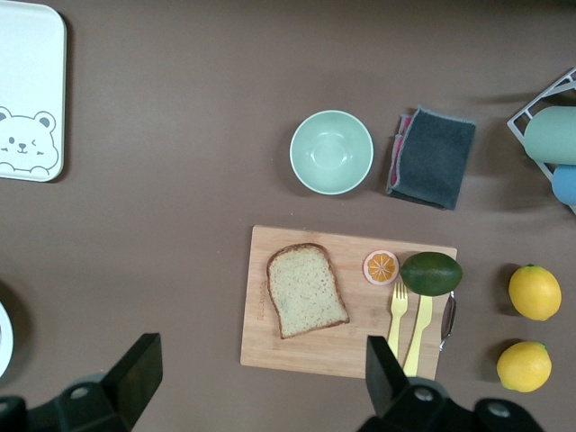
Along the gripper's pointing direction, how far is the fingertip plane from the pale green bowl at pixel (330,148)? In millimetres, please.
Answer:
Along the gripper's pointing direction, the pale green bowl at pixel (330,148) lies ahead of the fingertips by 400 millimetres.
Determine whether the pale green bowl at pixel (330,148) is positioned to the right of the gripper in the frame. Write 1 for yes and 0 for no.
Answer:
1
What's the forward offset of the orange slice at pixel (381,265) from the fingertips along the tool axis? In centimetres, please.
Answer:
For the fingertips to be even with the orange slice at pixel (381,265), the arm must advance 39.1 centimetres.
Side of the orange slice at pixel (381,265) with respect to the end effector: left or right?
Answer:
In the photo, the orange slice at pixel (381,265) is found to the right of the gripper.
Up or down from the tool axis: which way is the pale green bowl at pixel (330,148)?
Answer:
To aim directly at the pale green bowl at pixel (330,148), the end effector must shift, in its own frame, up.
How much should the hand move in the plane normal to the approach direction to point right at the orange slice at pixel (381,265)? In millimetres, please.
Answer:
The alignment correction needed for the orange slice at pixel (381,265) in gripper coordinates is 161 millimetres to the right and 64 millimetres down.
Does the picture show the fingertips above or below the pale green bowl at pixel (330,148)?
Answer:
The fingertips appear below the pale green bowl at pixel (330,148) in the picture.
